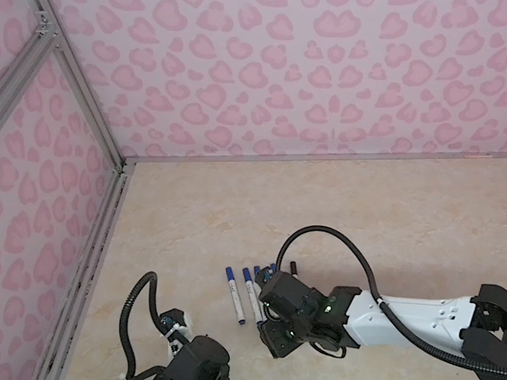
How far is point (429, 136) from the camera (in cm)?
122.4
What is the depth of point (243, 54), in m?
1.03
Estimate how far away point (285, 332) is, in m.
0.78
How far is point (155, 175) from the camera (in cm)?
120.6
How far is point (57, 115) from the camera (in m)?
1.01
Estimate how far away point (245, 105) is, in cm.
113.6
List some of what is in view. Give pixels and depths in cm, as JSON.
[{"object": "aluminium frame strut diagonal", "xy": [44, 40], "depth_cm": 90.1}]
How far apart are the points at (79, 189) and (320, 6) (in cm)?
70.7
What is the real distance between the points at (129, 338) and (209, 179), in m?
0.66
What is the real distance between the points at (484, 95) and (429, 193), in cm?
27.6
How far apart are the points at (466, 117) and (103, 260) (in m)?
0.95
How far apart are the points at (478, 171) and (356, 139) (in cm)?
33.5
